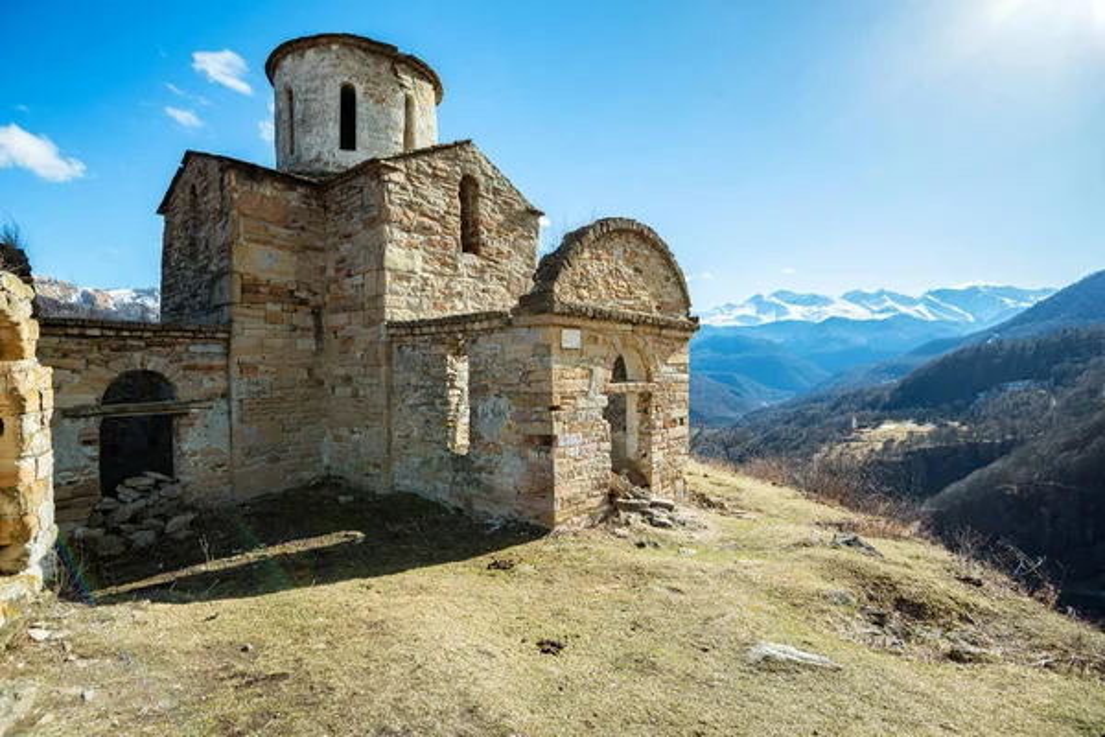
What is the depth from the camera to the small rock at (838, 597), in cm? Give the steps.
Opposite edges: (821, 595), (855, 599)
True size across the line of sight ≈ 38.2 cm
Size in pixels = √((855 - 821)² + (599 - 595)²) = 34 px
Focal length ≈ 550 px
Distance = focal length · true size / size in pixels = 550 · 38.2 / 34 = 617.9 cm
